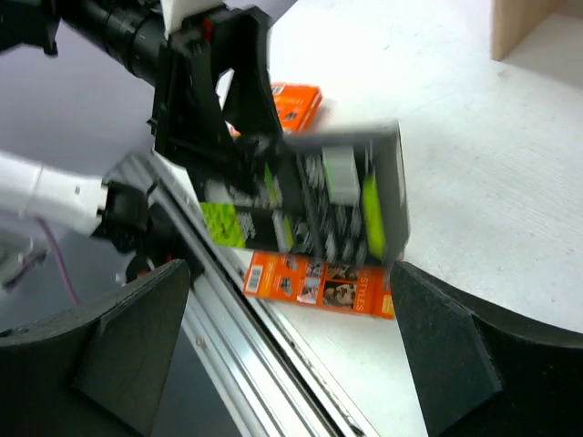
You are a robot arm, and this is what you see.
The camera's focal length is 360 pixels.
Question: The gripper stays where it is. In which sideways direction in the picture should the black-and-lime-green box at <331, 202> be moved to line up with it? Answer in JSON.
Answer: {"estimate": "left"}

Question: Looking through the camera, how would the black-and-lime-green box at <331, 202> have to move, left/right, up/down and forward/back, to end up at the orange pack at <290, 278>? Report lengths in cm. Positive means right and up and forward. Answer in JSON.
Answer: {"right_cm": -2.9, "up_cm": -8.7, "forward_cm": 19.6}

